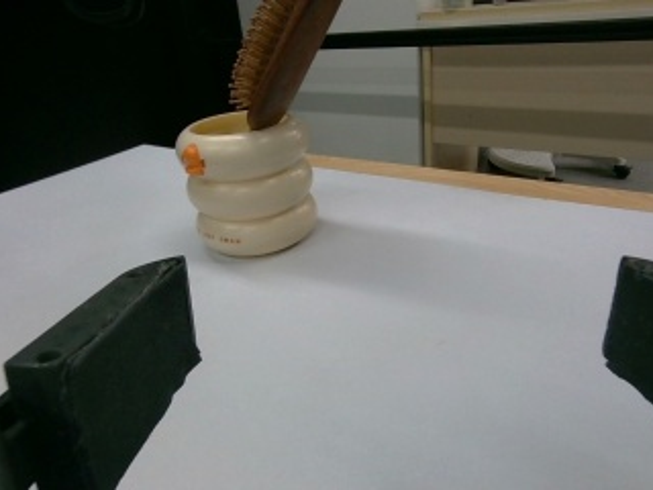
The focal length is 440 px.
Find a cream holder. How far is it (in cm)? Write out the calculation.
Pixel: (245, 166)
Edges: (189, 190), (310, 176)
Span in pixels = sqrt((310 - 189)**2 + (190 - 176)**2) = 122 px
Real span ~ 9.5 cm
Distance = focal length * real span / span in pixels = 440 * 9.5 / 122 = 34.3 cm
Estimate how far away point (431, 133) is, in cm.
155.5
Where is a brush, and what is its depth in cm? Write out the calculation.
Pixel: (290, 23)
Edges: (244, 39), (308, 71)
Span in pixels = sqrt((308 - 244)**2 + (71 - 39)**2) = 72 px
Real span ~ 4.7 cm
Distance = focal length * real span / span in pixels = 440 * 4.7 / 72 = 28.7 cm
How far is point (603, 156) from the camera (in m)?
1.32
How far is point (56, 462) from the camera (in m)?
0.06
